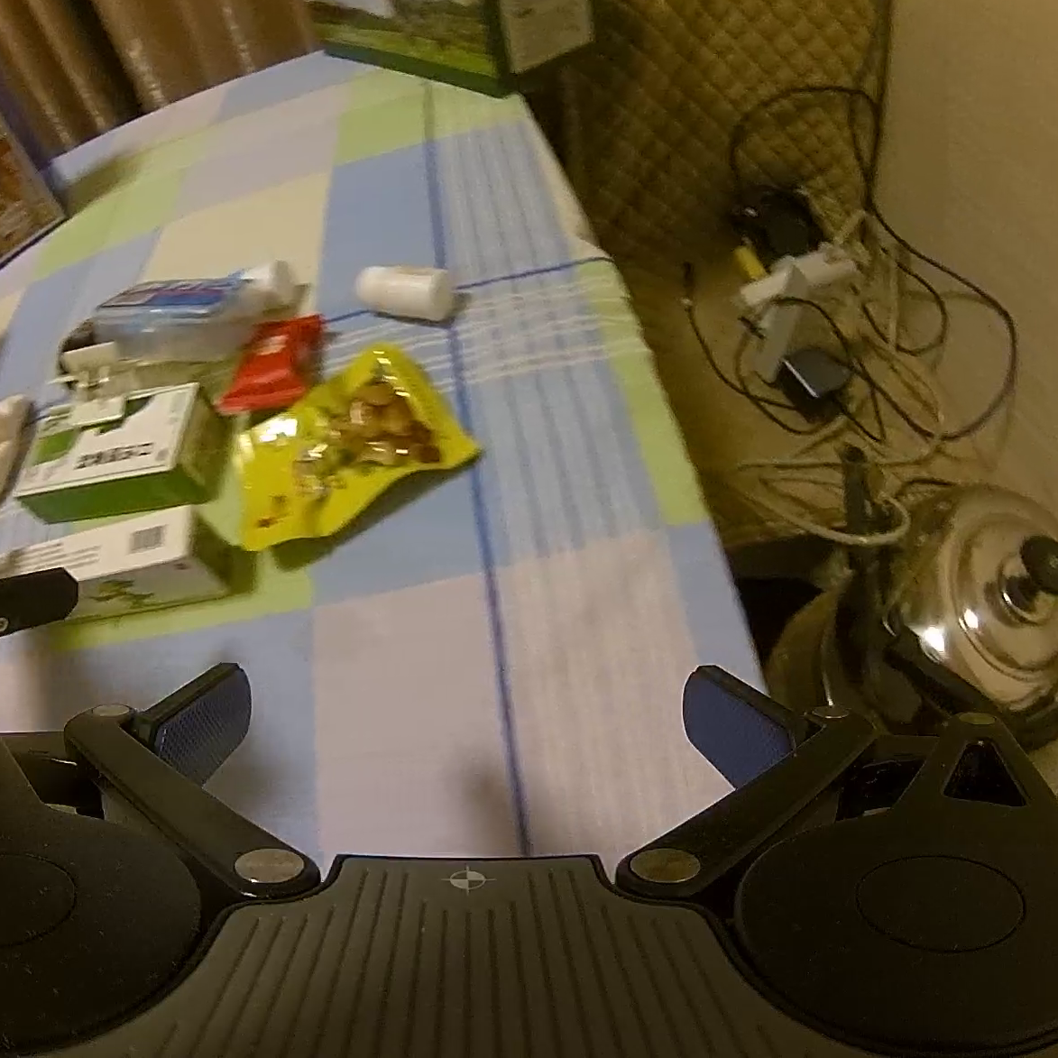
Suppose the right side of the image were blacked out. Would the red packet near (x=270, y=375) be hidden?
no

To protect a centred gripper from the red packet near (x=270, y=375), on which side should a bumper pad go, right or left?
left

